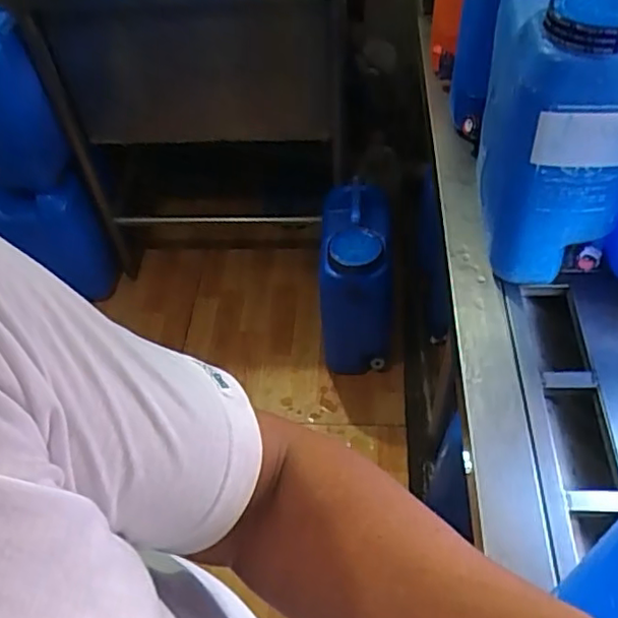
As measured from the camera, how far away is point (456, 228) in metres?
1.128

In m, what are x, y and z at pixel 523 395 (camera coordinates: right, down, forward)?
(0.310, 0.125, 0.900)

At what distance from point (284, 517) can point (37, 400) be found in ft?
0.515

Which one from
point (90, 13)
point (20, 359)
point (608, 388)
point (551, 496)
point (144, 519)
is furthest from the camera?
point (90, 13)

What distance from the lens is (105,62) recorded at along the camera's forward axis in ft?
4.571

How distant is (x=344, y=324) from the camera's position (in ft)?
4.844

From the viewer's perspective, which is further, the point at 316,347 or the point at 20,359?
the point at 316,347

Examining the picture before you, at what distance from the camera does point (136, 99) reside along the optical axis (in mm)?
1452

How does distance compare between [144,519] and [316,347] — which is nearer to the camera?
[144,519]

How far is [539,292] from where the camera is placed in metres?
1.025

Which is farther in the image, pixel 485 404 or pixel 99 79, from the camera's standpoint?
pixel 99 79

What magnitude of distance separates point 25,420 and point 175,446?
8.0cm

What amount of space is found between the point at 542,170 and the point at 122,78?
100.2cm

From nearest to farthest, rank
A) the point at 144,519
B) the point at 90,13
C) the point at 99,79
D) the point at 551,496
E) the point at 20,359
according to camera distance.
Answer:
1. the point at 20,359
2. the point at 144,519
3. the point at 551,496
4. the point at 90,13
5. the point at 99,79

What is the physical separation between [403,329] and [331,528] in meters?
1.584

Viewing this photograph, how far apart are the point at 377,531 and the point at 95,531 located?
0.143 meters

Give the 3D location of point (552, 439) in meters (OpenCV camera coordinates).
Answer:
(0.337, 0.181, 0.864)

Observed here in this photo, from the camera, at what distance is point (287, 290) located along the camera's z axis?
177.5 centimetres

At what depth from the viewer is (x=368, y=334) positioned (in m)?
1.536

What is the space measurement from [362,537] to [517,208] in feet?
2.317

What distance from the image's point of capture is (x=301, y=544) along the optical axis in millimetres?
323

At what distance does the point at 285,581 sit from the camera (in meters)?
0.339

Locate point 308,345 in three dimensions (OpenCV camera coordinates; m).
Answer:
(-0.001, 0.102, 1.761)
